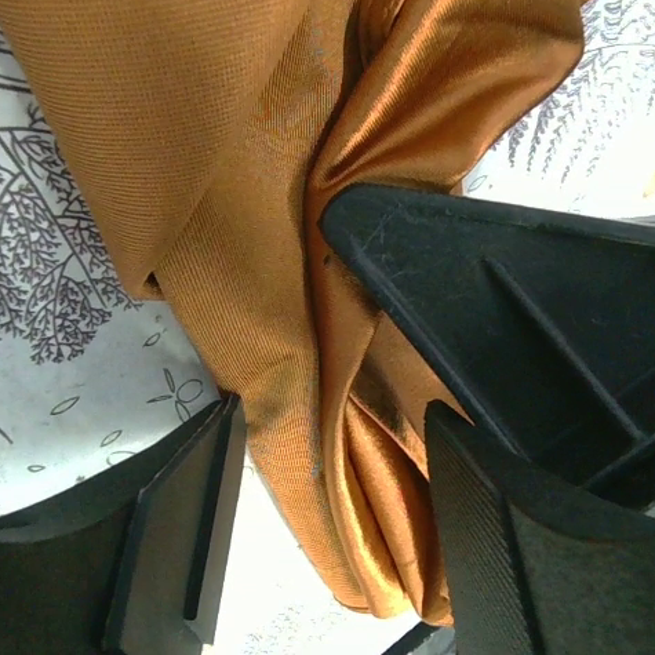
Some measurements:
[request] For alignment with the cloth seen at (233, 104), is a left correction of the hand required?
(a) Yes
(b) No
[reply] a
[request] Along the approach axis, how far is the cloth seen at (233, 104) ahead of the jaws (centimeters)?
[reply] 0.5 cm
